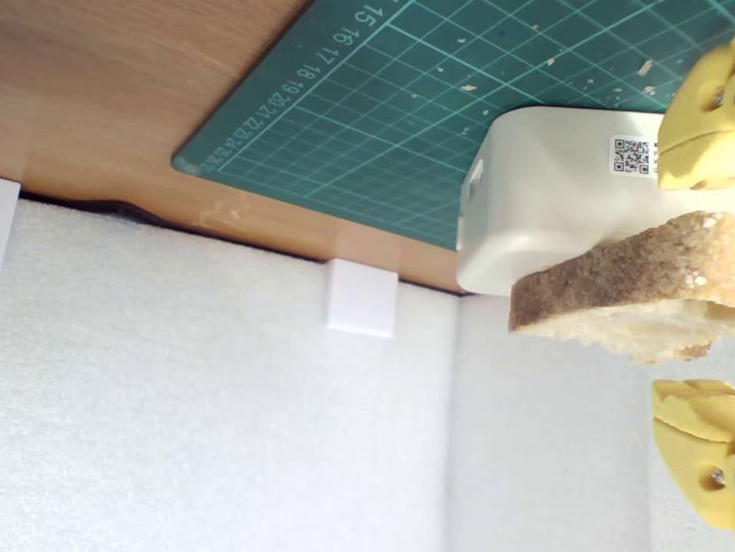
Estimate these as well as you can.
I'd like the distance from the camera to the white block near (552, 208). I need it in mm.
239
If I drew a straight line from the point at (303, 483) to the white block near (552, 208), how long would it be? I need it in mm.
386
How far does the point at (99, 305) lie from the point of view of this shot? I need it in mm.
450
